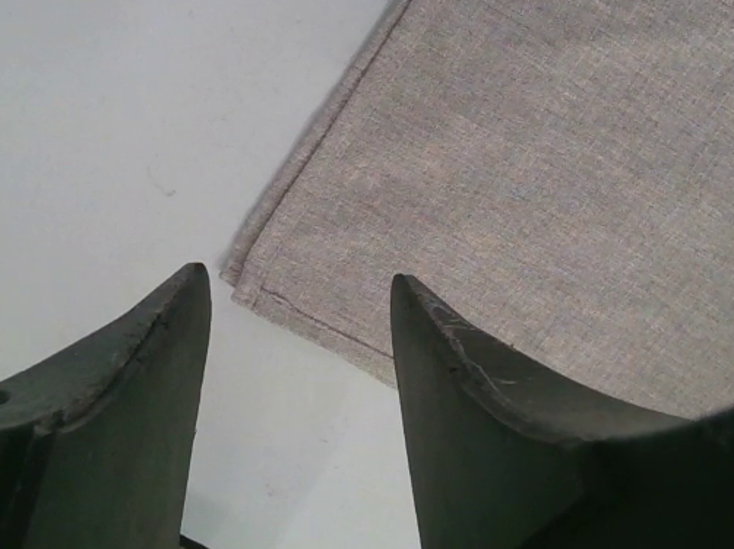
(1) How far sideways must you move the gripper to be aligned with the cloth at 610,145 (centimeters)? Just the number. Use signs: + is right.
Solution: 12.8
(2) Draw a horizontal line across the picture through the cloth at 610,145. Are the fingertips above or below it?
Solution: below
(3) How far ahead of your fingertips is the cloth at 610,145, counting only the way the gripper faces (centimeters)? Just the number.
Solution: 10.2
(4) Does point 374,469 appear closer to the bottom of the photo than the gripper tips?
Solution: yes
